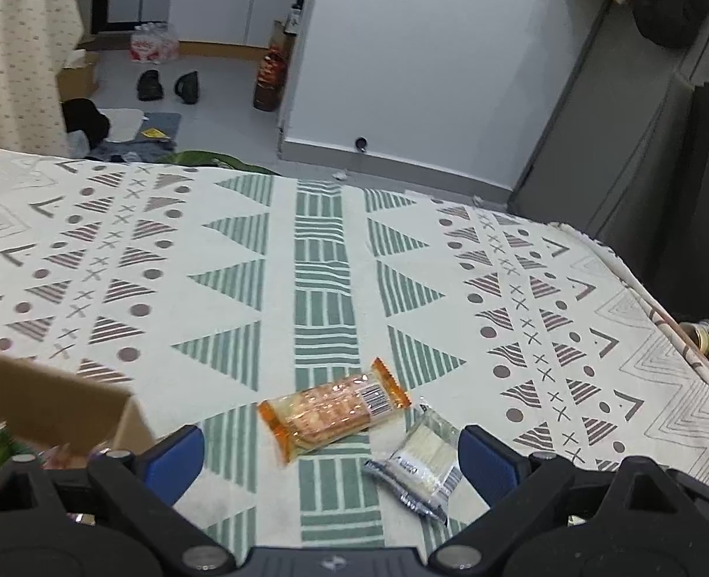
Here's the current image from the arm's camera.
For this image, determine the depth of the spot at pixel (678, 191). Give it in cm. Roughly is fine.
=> 53 cm.
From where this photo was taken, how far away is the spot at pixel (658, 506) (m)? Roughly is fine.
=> 0.07 m.
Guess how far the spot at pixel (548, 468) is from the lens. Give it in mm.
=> 84 mm.
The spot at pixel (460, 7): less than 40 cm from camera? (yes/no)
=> No.
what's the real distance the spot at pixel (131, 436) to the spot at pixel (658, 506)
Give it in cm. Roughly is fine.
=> 19 cm.
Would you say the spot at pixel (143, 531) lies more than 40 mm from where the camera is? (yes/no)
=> Yes.
